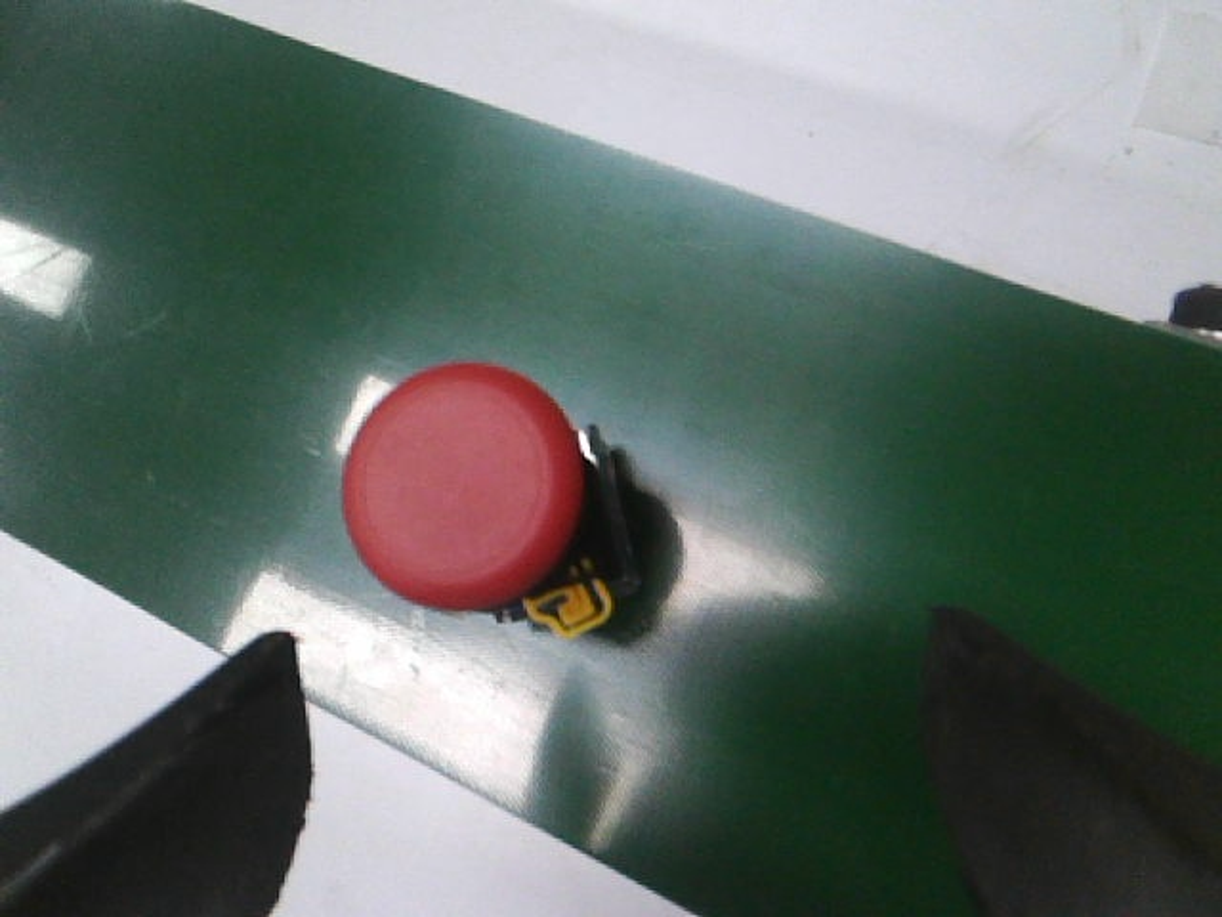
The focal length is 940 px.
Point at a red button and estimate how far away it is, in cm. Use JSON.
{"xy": [464, 482], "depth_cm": 13.9}
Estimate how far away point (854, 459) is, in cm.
20.3
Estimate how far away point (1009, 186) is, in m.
0.281
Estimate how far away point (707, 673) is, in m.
0.199
